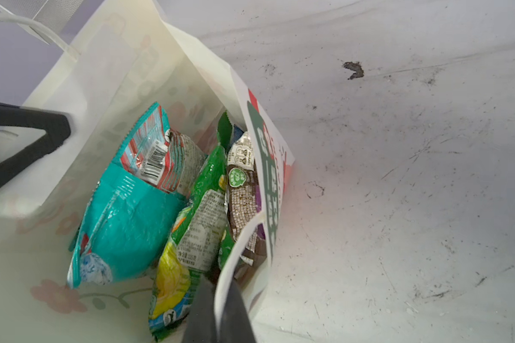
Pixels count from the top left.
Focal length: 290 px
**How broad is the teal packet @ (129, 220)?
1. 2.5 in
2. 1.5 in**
1

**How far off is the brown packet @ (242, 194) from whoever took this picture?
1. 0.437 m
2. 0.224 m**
2

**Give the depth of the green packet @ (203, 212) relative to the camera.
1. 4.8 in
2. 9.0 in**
2

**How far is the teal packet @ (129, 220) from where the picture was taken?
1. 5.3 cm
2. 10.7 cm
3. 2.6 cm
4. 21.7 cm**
4

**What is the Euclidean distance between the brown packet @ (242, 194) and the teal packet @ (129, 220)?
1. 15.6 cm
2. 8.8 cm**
2

